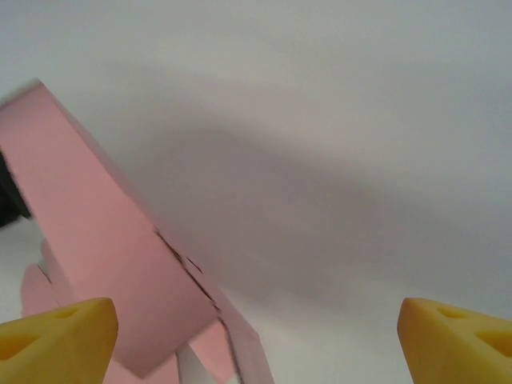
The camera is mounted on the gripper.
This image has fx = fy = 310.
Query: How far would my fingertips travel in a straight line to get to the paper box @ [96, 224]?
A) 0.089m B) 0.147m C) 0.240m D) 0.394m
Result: A) 0.089m
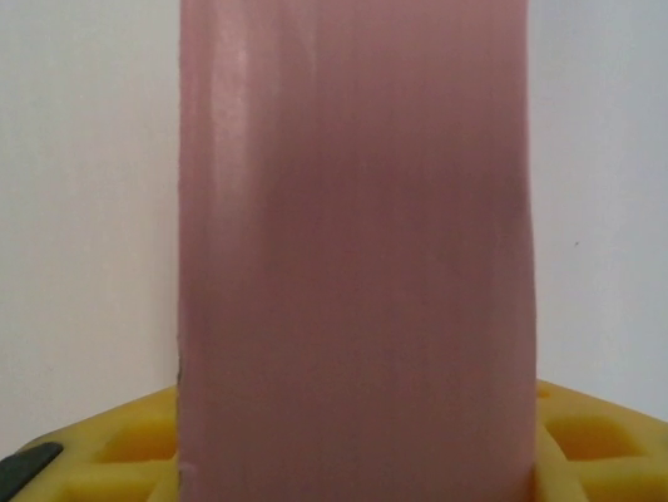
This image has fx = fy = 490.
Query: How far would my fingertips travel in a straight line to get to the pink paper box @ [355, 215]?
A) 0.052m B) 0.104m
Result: A) 0.052m
